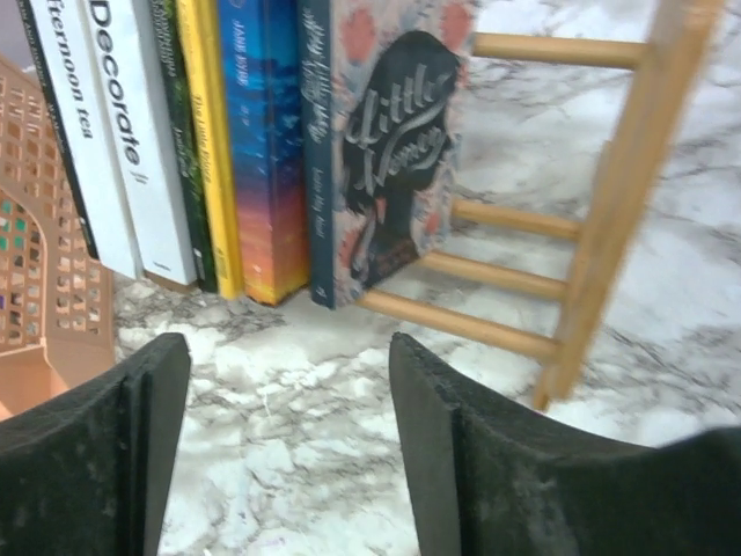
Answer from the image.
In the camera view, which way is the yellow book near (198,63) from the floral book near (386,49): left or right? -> left
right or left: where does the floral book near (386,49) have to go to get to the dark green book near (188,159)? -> left
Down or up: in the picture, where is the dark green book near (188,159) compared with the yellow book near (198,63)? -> down
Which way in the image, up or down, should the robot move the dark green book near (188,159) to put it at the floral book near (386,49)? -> up
